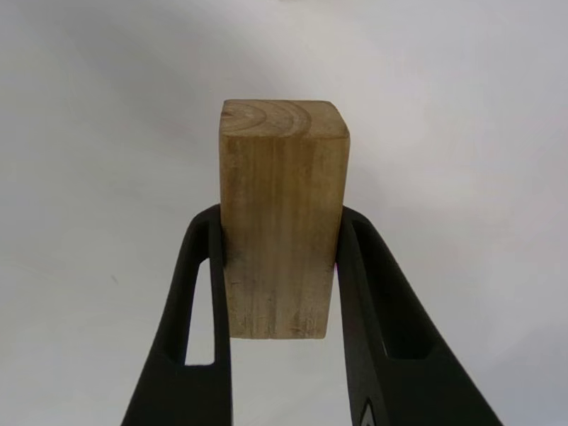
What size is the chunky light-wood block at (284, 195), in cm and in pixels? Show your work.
Real span ≈ 6.5 cm
Opposite edges: (284, 101), (284, 338)
Span in pixels = 338 − 101 = 237 px
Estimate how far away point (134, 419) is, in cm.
6.9
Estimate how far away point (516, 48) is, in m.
0.200
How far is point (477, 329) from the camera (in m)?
0.275
